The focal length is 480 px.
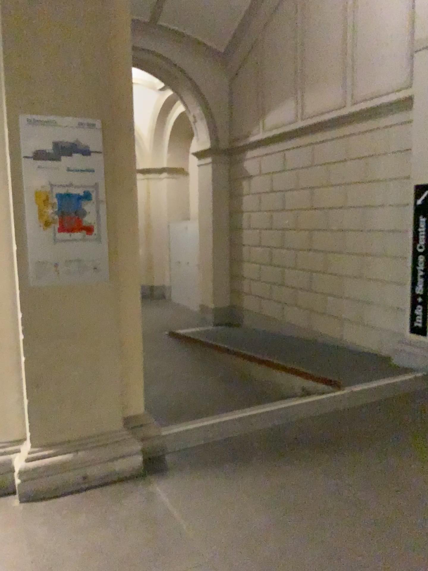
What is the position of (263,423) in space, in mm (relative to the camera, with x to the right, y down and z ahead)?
(355, 1032, 3541)

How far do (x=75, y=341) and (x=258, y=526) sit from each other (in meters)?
1.40

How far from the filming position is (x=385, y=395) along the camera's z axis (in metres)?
4.01

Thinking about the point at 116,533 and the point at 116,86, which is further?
the point at 116,86

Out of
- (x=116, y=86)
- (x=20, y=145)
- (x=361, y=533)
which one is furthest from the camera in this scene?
(x=116, y=86)

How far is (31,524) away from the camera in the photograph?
8.00 feet

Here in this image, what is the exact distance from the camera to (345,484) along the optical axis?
2.75m

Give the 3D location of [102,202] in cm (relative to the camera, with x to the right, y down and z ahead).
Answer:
(-65, -47, 277)

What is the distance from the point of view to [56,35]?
252 cm

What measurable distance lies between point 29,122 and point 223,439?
91.0 inches

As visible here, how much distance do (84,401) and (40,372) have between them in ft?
1.07

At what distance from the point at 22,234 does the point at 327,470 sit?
87.7 inches

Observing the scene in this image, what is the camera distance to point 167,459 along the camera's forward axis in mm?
3035

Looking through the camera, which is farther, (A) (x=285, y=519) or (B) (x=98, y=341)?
(B) (x=98, y=341)

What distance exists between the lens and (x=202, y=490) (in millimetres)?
2709

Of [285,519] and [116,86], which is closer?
[285,519]

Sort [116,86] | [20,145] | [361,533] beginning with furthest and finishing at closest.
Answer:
1. [116,86]
2. [20,145]
3. [361,533]

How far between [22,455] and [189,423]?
3.73ft

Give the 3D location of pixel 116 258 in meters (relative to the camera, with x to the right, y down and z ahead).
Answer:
(-0.60, -0.15, 2.93)

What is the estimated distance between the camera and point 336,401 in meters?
3.90

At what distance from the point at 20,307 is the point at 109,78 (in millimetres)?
1412

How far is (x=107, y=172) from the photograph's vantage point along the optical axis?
9.28ft

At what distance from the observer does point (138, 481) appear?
2818 mm
